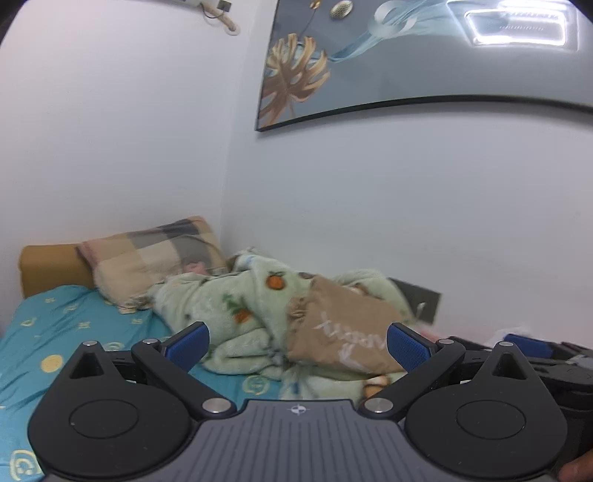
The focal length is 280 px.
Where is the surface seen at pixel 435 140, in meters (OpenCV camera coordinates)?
(0.359, -0.310, 0.614)

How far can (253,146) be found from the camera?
4.150ft

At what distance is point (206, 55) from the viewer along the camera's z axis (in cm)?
120.6

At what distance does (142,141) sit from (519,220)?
1.54 m

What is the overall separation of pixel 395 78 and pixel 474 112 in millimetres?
254

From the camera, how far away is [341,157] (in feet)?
2.84

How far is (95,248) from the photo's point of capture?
0.96 meters

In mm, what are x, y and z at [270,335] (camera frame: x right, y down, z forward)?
(-70, 189, 661)

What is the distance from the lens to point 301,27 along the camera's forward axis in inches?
35.88

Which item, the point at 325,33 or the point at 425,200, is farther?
the point at 325,33

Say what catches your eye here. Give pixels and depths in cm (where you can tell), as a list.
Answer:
- teal patterned sheet [56, 333]
- rumpled green fleece blanket [230, 311]: 68.2 cm
- folded tan garment [345, 333]
- checked pillow [156, 256]: 111.3 cm
- orange headboard [48, 267]

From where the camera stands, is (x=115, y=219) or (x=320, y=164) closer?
(x=320, y=164)

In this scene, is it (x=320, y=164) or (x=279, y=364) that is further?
(x=320, y=164)

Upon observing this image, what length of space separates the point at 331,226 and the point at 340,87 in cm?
48.9

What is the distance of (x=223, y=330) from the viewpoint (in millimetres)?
676

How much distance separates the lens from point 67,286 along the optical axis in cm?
90.5

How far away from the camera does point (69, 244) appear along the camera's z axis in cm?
99.4

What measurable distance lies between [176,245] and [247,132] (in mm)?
675
